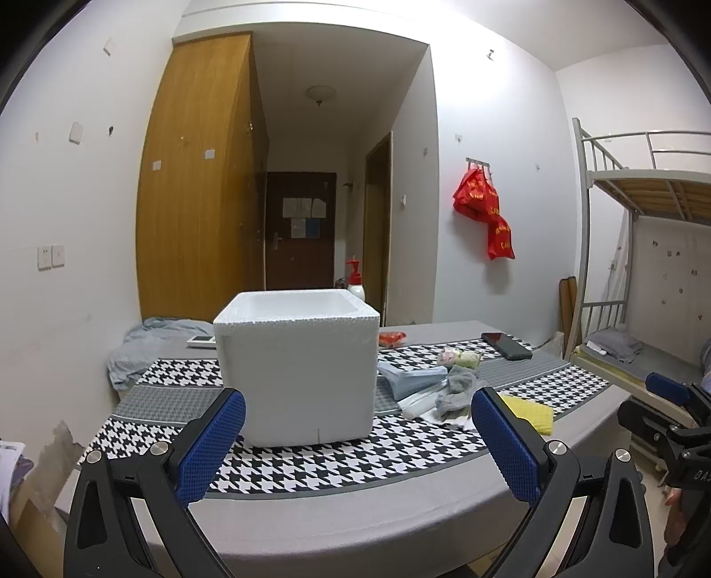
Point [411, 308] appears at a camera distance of 199 centimetres.
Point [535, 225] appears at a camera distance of 174 centimetres.
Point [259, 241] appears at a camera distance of 321 centimetres.
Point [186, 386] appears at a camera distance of 41 centimetres.
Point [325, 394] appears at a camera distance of 29 centimetres.
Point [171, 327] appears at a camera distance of 131 centimetres.
